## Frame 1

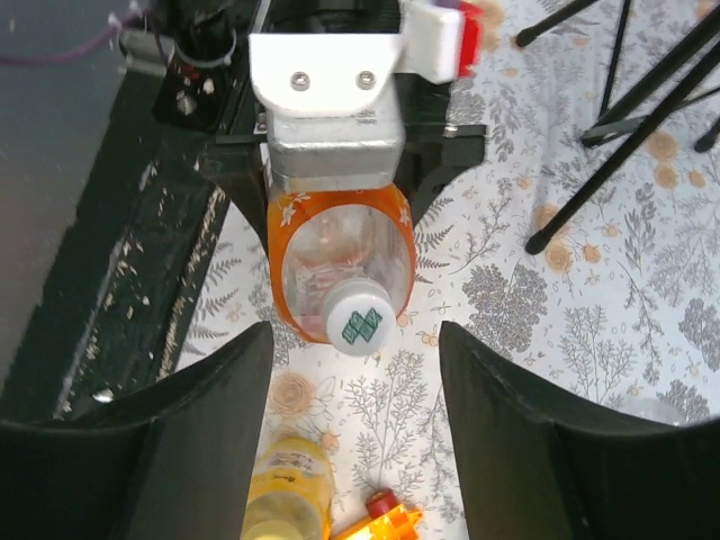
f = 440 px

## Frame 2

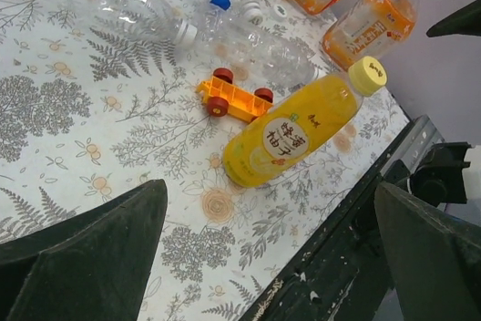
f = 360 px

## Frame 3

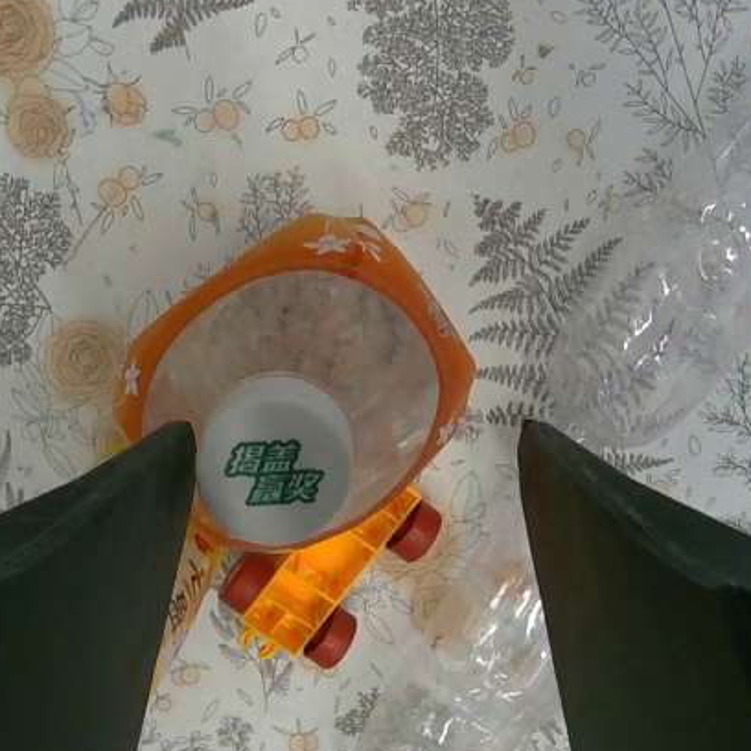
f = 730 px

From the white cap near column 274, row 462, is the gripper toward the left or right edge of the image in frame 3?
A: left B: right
B
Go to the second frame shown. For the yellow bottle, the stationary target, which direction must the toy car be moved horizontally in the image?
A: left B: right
B
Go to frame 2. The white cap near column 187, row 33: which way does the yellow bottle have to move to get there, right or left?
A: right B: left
B
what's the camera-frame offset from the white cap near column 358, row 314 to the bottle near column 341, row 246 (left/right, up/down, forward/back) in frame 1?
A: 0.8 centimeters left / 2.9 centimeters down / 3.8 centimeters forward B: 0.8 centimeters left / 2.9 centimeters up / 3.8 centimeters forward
B
